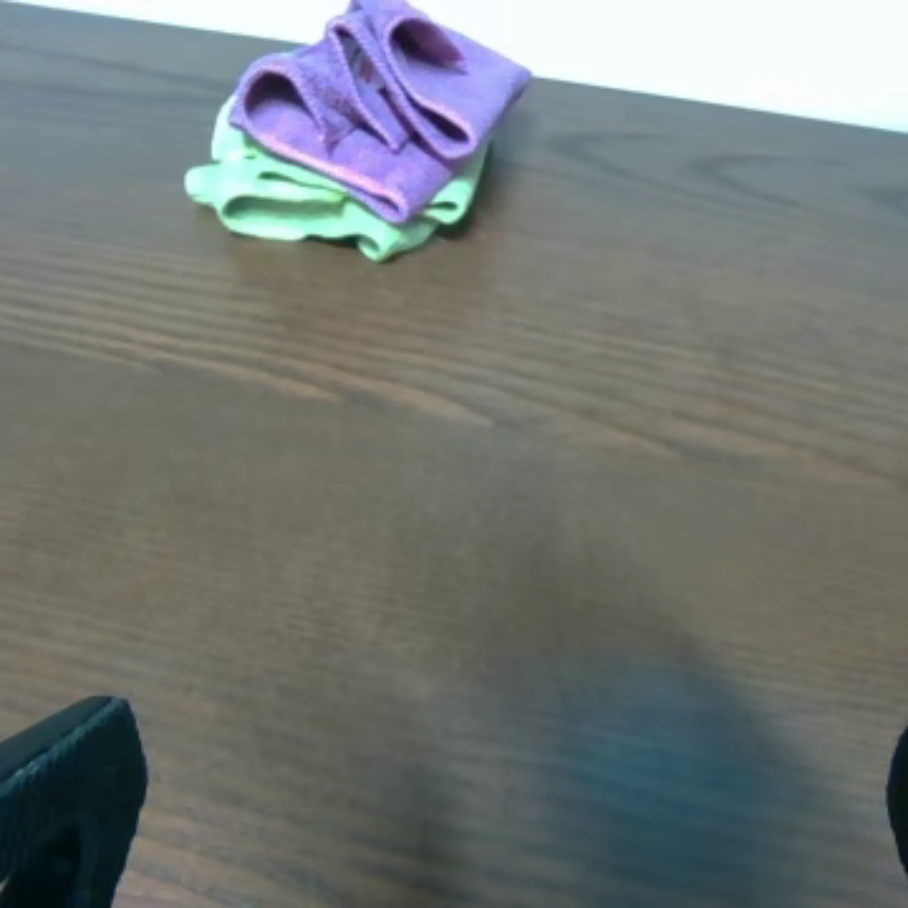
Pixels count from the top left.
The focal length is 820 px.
Along the image's horizontal axis, which side of the lime-green cloth seen at (x=278, y=203) do the jaws fall on? Right.
Determine whether the gripper fingers lie to the left or right of the purple cloth seen at (x=394, y=84) in image coordinates. Right.
